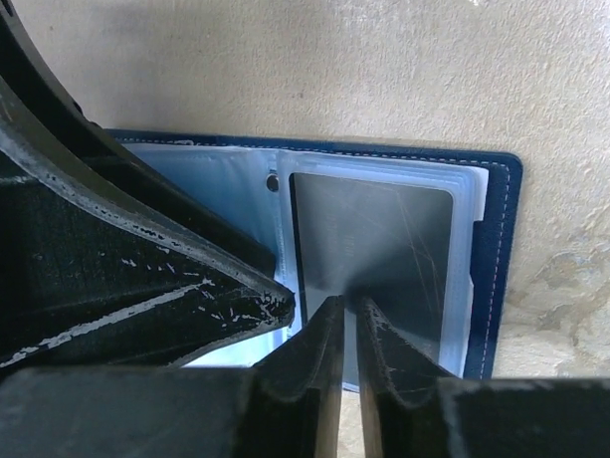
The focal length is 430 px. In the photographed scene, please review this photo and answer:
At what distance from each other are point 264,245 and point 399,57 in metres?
0.082

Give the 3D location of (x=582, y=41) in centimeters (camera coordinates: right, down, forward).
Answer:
(7.0, -4.8, 10.2)

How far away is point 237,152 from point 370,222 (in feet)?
0.178

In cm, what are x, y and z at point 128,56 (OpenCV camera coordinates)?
(-6.3, -6.2, 16.4)

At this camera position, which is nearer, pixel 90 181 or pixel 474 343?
pixel 90 181

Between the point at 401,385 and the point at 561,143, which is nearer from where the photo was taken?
the point at 401,385

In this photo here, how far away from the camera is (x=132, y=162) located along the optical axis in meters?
0.135

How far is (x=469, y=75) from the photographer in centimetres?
11.7

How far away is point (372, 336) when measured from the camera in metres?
0.103

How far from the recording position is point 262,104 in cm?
14.8

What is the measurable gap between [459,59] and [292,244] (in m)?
0.083

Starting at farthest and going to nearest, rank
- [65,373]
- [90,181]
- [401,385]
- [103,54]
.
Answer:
[103,54]
[90,181]
[401,385]
[65,373]

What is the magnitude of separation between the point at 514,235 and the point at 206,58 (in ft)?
0.384

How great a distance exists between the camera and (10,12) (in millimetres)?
120

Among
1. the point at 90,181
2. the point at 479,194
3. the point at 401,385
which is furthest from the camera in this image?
the point at 479,194

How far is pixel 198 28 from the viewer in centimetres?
14.8

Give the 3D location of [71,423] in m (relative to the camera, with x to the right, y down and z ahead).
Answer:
(-0.017, 0.014, 0.033)

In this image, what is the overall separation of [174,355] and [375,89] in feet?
0.326

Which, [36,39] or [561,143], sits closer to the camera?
[561,143]

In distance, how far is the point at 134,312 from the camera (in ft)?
0.399

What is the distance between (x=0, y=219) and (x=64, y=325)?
30 mm

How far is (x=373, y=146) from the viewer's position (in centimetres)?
13.7

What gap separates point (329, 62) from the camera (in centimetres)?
13.3
